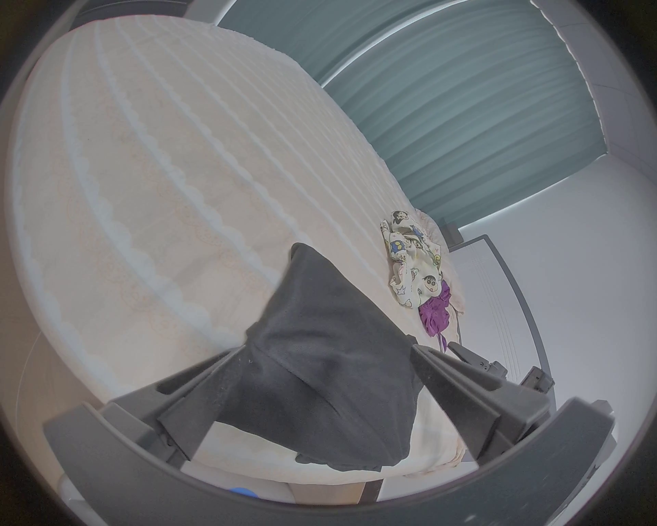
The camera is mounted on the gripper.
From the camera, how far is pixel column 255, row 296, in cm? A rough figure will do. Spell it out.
Fifteen centimetres

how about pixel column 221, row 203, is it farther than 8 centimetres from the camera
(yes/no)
Yes

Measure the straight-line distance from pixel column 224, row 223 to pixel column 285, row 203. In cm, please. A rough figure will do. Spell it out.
Nine centimetres

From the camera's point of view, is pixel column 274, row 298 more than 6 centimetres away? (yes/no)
Yes

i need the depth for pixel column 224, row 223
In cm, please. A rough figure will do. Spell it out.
Fifteen centimetres

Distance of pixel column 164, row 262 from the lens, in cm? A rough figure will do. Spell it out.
Ten centimetres

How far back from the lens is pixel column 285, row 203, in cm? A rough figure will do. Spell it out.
Twenty-three centimetres

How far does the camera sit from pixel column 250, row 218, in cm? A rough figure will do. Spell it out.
Eighteen centimetres

